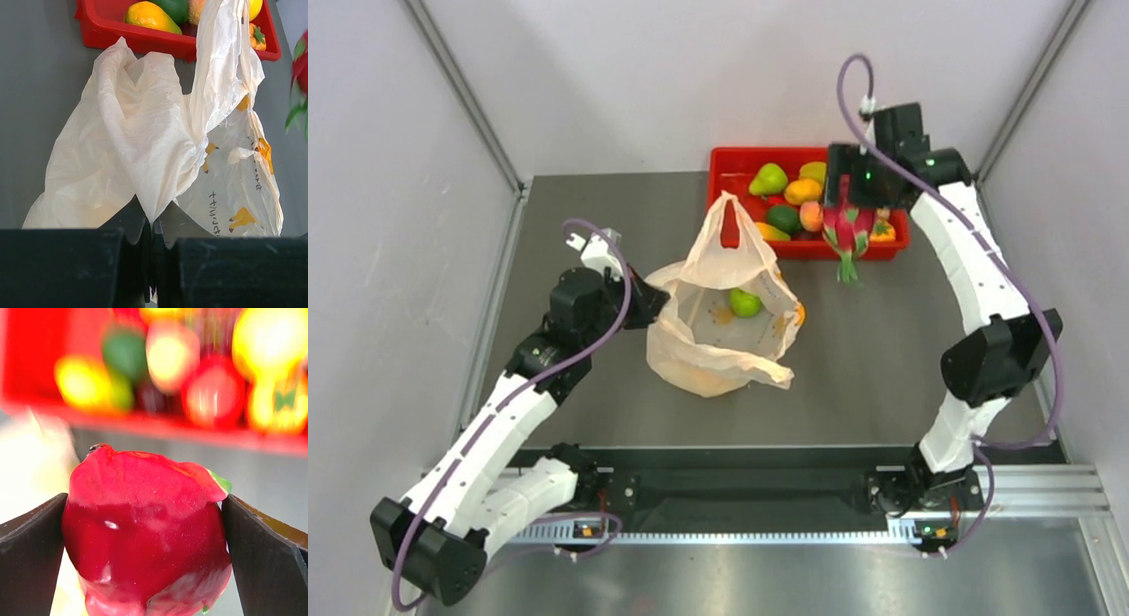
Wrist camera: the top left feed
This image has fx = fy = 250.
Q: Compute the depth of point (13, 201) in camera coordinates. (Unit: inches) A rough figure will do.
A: 12 in.
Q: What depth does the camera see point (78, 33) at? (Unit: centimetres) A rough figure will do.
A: 39 cm.
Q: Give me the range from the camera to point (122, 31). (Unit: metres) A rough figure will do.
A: 0.34 m.
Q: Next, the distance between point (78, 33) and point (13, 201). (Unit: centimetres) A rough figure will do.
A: 27 cm.
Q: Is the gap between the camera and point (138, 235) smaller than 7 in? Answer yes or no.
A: Yes.
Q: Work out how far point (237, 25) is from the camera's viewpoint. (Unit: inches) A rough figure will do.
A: 7 in.
